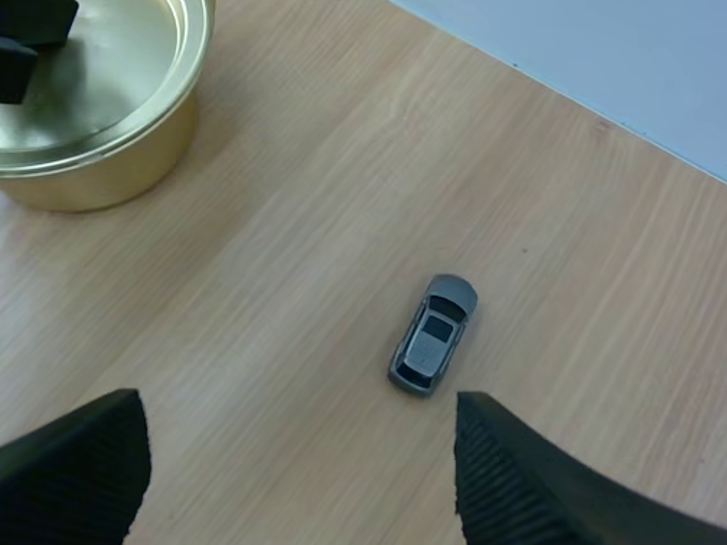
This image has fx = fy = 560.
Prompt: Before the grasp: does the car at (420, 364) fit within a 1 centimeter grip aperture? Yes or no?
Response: No.

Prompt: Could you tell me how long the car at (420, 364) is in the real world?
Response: About 6.6 centimeters.

